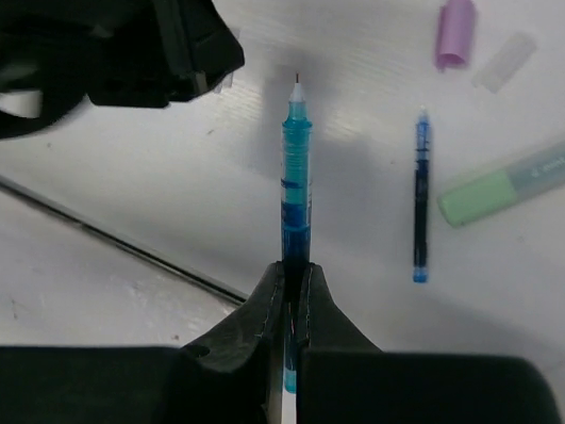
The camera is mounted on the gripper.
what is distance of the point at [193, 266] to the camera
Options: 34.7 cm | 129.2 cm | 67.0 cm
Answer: 34.7 cm
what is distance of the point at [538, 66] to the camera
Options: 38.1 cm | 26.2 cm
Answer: 26.2 cm
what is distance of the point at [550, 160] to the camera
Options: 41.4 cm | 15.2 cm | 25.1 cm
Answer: 25.1 cm
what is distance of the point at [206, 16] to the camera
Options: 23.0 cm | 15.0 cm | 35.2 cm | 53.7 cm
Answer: 23.0 cm
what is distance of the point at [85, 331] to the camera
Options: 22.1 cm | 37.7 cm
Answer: 37.7 cm
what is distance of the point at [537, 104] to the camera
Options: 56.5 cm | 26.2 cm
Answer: 26.2 cm
